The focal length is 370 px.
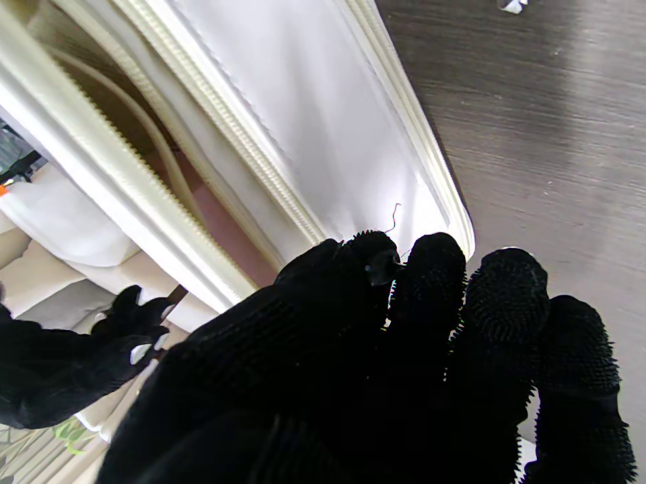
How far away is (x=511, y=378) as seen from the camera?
8.6cm

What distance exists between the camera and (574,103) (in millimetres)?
125

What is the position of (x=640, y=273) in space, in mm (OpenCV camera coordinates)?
(148, 14, 158)

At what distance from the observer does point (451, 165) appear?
18.1cm

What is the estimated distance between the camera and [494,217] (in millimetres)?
188

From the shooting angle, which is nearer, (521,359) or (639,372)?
(521,359)

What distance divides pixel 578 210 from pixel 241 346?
158 millimetres

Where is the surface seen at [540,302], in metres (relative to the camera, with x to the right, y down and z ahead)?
(0.055, 0.015, 0.089)

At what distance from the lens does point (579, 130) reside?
0.13 meters

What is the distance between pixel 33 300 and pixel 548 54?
946 millimetres

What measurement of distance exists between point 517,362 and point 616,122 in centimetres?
9.6

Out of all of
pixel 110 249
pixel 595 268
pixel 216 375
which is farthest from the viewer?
pixel 110 249

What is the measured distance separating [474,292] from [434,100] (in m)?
0.10

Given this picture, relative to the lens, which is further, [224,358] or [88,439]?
[88,439]

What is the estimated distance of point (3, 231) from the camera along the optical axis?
0.90m

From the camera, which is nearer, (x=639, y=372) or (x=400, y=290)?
(x=400, y=290)

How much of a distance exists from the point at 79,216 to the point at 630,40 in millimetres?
1080

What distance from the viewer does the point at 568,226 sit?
0.16 m

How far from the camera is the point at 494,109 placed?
0.14 m

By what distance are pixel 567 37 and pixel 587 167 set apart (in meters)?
0.05

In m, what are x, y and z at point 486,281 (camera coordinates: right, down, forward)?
(0.042, 0.010, 0.092)

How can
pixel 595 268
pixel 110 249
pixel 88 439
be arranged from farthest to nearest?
pixel 110 249, pixel 88 439, pixel 595 268

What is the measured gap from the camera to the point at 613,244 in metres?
0.15
